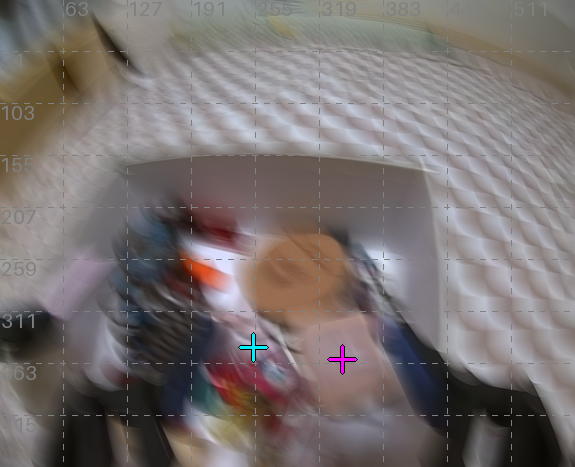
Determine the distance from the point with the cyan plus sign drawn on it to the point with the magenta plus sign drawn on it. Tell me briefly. Just about 8.5 cm.
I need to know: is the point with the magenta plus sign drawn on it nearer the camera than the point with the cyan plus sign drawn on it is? Yes
